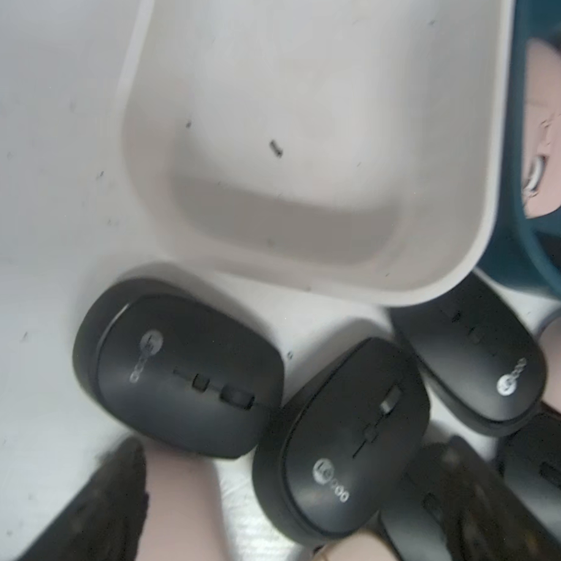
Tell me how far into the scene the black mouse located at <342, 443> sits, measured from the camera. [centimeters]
The camera is 18.7 cm from the black mouse located at <342, 443>.
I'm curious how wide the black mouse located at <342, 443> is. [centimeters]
It measures about 6.1 cm.
